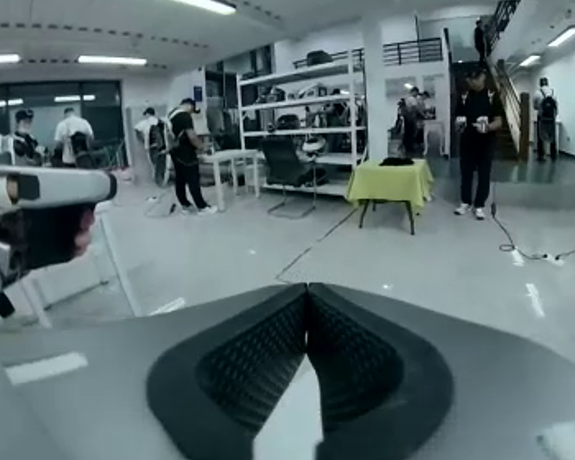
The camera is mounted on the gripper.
pixel of the yellow-green table = column 390, row 183
